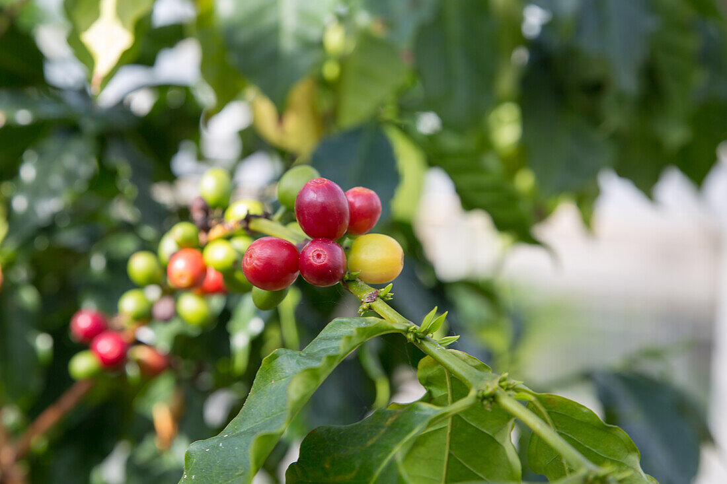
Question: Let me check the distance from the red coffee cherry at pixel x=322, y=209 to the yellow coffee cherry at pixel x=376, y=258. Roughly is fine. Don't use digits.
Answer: Two centimetres

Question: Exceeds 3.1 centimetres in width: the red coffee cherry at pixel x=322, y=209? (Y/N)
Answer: N

